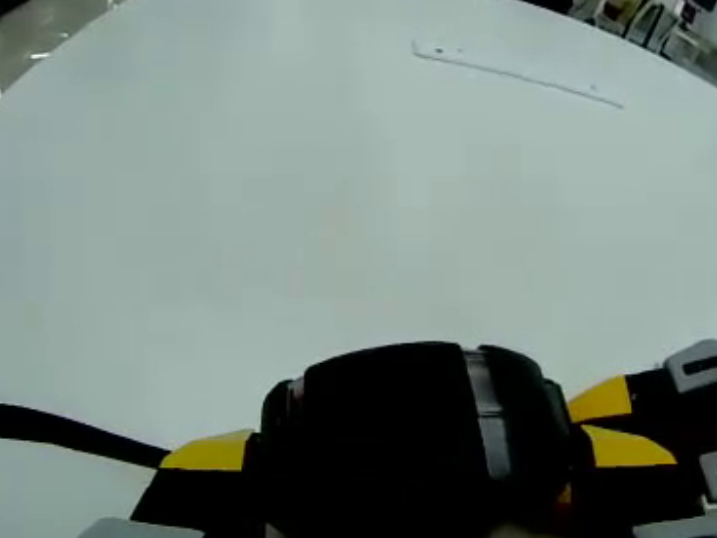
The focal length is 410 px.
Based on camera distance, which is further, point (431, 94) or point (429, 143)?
point (431, 94)

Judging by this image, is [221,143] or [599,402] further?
[221,143]

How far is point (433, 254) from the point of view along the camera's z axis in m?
0.221

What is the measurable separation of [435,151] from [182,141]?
181mm

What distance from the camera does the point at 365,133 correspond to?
0.288 meters

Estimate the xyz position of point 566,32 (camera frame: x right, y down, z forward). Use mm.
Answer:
(420, -501, 686)

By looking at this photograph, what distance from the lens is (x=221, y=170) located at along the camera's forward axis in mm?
242

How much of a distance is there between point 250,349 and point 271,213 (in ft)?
0.273

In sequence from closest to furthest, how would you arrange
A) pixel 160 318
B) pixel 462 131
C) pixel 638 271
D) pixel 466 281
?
pixel 160 318 < pixel 466 281 < pixel 638 271 < pixel 462 131

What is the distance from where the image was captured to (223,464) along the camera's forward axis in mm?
92

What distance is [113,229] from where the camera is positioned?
0.659 feet

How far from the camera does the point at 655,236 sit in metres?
0.264

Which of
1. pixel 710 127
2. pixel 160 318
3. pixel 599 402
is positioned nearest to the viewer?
pixel 599 402

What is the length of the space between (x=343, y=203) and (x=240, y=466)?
0.560 feet

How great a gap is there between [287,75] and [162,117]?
0.398 ft

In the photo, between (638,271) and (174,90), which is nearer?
(638,271)

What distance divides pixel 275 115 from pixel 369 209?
11.6 cm

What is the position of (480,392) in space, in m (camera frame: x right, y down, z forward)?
(0.023, 0.024, 0.075)

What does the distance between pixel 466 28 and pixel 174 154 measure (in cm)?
48.5

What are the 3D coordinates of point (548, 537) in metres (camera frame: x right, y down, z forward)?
(0.069, 0.111, 0.129)

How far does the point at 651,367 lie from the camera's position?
7.28 inches

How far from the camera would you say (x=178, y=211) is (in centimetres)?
21.5

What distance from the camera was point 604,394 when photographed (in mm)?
147
